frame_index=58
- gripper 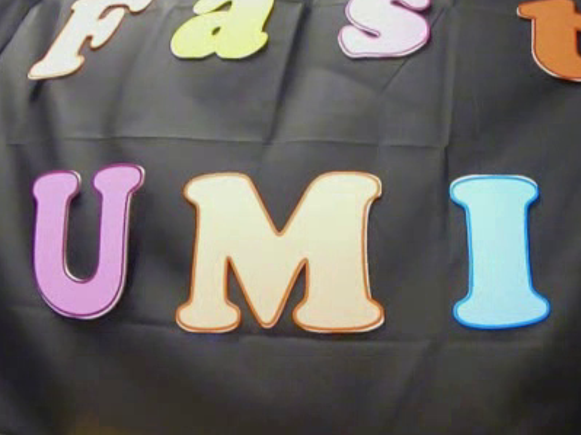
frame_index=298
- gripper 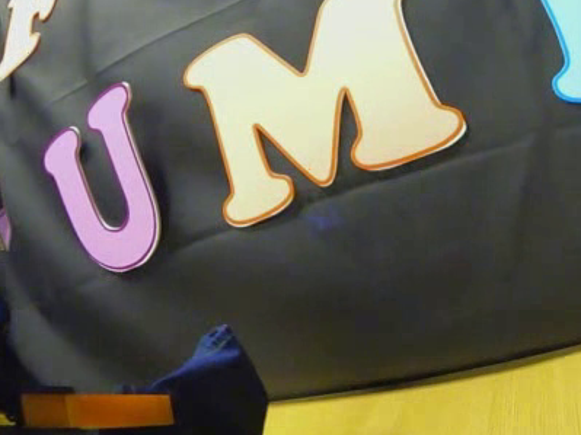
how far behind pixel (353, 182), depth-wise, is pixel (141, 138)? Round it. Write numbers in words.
Fourteen centimetres
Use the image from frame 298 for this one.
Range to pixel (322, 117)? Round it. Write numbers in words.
Sixty-one centimetres
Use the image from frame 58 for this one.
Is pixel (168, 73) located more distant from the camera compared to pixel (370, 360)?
Yes
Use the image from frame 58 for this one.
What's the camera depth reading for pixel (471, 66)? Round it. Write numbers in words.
Seventy-four centimetres
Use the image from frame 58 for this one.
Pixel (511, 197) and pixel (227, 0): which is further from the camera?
Pixel (227, 0)
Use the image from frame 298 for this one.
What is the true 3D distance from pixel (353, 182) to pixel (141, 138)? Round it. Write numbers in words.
Thirty-eight centimetres
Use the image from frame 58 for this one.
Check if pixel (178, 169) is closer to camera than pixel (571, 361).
No
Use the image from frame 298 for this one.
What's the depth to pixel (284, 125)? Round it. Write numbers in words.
Sixty-three centimetres
